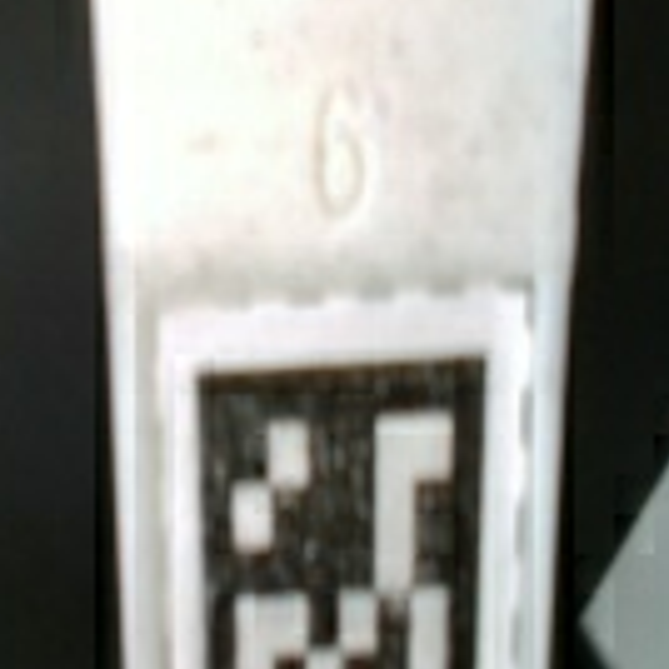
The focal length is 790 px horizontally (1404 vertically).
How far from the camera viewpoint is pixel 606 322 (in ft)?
0.312

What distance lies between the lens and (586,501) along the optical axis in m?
0.098

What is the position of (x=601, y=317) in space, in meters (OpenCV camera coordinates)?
(0.031, -0.001, 0.095)

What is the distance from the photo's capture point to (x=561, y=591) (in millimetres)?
99

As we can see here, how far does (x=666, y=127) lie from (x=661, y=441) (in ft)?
0.070

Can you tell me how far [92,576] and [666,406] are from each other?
0.068 metres

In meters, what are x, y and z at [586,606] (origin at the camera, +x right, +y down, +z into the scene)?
(0.031, 0.019, 0.100)

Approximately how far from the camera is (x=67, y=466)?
0.278 ft

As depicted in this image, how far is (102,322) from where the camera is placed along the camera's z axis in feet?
0.273

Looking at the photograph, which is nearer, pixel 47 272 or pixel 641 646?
pixel 47 272

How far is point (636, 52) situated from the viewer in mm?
91

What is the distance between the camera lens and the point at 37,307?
8.2cm

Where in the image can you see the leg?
(327, 147)

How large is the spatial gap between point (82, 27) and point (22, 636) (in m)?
0.039

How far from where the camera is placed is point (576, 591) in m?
0.100
